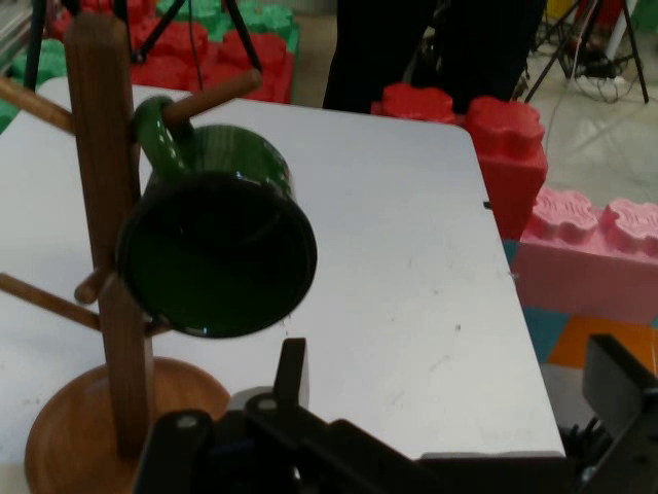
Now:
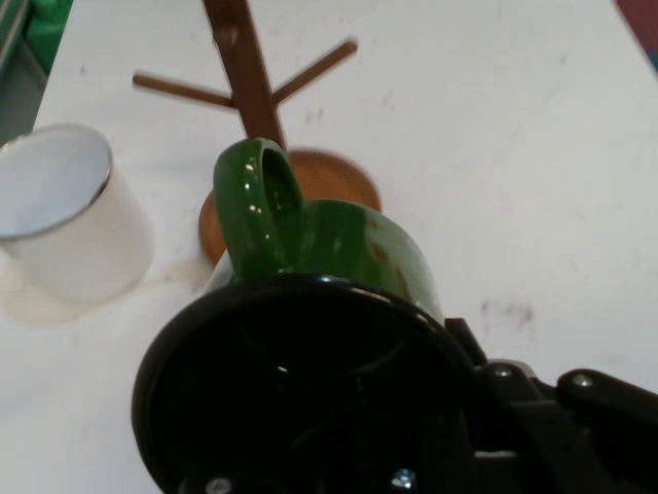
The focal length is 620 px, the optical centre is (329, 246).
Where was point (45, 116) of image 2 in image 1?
out of view
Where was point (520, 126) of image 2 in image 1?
[403, 391]
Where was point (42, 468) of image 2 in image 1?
out of view
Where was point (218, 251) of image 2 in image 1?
[42, 466]
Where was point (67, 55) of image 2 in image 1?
out of view
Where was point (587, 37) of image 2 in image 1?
[482, 314]
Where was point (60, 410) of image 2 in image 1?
out of view
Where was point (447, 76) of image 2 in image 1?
[346, 317]
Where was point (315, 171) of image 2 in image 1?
[183, 390]
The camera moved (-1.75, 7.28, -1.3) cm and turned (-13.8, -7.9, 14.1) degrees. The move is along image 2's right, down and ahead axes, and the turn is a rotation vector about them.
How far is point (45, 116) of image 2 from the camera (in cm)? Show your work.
In image 1: out of view, so can't triangulate
Depth by eye ≈ 65.6 cm
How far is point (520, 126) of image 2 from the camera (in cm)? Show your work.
In image 1: (403, 391)
Lens distortion: small
Without the rotation = (403, 391) rotated by (13.8, 7.9, -14.1) degrees = (504, 209)
Disparity in y = 209 − 126 = 83 px
Pixels from centre = 209 − 246 = -37 px
Depth = (focal length × move down − pixels from centre × move ahead) / disparity = (620 × 7.28 − (-37) × (-1.3)) / 83 = (4513.6 − 48.1) / 83 = 4465.5 / 83 = 53.8 cm
